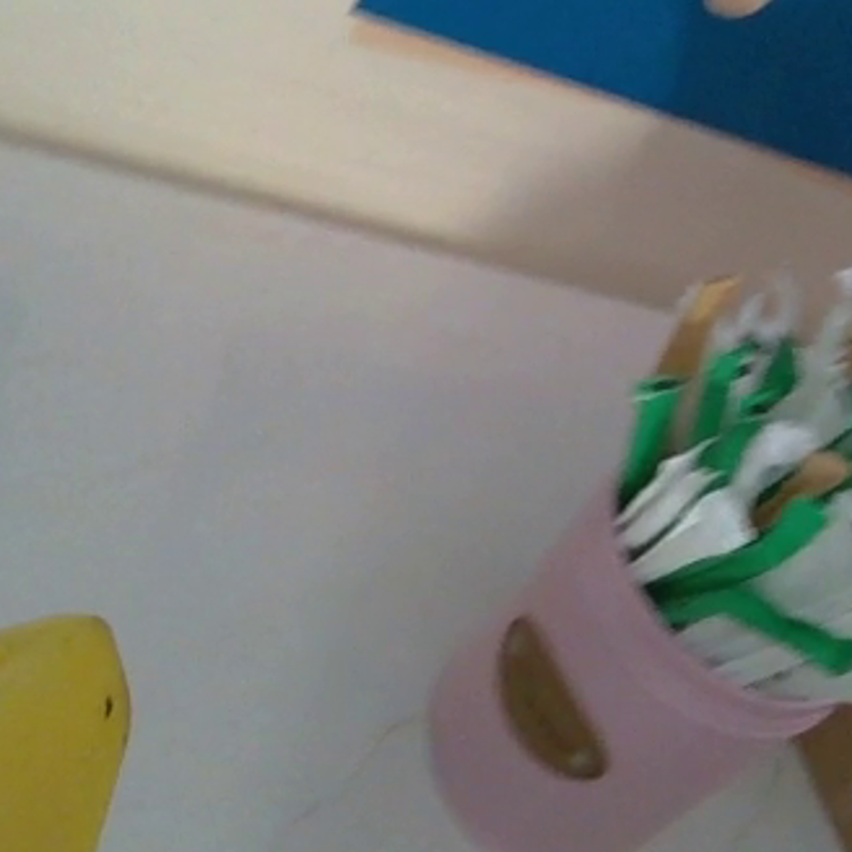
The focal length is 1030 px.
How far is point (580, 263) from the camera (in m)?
0.678
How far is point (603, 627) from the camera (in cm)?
31.3
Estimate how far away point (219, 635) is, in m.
0.399
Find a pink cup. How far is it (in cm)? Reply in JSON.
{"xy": [551, 790], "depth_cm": 34.6}
